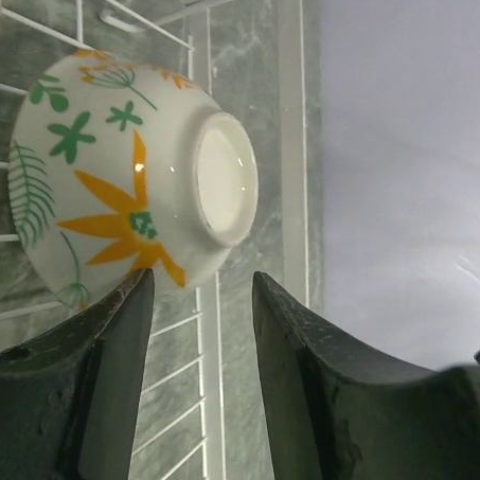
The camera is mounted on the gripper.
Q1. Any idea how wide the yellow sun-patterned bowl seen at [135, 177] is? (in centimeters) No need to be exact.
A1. 10 centimeters.

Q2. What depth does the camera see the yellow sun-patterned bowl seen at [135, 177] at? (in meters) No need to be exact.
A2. 0.14 meters.

